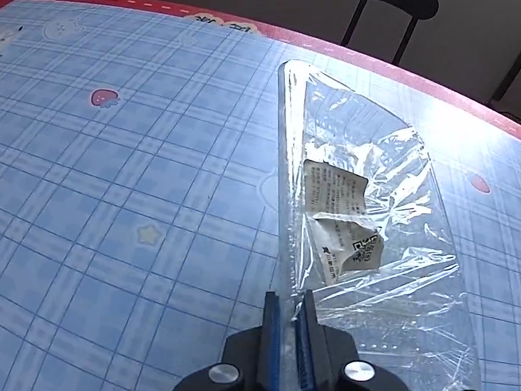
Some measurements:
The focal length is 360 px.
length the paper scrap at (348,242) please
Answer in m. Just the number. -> 0.050
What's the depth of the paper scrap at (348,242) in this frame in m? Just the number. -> 0.152
